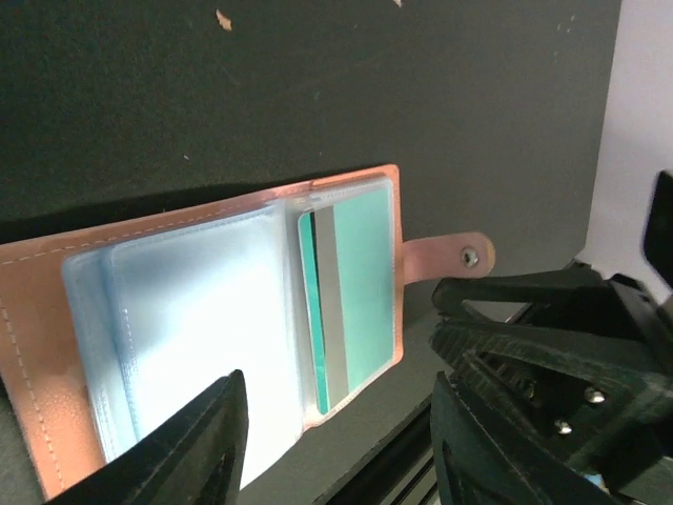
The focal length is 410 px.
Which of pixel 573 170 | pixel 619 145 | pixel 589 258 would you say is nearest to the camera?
pixel 573 170

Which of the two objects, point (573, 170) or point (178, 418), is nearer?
point (178, 418)

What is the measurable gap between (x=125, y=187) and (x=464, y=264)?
0.478ft

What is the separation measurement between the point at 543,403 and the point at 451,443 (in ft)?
0.424

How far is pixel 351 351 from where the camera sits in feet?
0.585

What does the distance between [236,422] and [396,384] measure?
0.161m

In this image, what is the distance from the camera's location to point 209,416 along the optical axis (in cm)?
7.1

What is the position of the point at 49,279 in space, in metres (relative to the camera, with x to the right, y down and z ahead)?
(-0.066, 0.005, 0.094)

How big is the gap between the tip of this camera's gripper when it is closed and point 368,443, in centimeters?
14.3

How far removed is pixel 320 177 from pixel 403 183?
5.9cm

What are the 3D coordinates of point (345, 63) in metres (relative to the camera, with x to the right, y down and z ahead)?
(0.003, -0.074, 0.158)

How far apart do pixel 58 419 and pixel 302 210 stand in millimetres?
91

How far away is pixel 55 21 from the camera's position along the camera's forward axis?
0.290 feet

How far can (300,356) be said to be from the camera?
0.156 m

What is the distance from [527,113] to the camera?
0.317 metres

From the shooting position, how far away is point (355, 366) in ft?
0.601

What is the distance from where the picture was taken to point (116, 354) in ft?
0.335

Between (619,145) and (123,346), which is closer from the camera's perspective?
(123,346)

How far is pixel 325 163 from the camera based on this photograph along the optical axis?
0.159 metres

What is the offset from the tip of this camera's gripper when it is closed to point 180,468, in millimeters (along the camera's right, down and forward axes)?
(-23, -3, -37)

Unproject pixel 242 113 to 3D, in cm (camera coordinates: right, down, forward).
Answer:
(-2.9, -4.4, 12.7)

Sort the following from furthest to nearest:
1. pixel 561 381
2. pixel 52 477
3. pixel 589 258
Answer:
pixel 589 258 > pixel 561 381 > pixel 52 477

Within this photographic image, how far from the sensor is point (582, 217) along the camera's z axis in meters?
0.539

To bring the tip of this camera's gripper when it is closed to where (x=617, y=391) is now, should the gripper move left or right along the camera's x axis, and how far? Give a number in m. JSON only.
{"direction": "right", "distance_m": 0.103}

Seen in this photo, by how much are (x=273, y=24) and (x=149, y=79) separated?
47 mm

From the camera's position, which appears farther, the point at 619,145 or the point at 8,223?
the point at 619,145

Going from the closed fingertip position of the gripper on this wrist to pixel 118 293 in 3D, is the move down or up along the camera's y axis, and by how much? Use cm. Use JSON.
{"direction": "up", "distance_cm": 2.4}
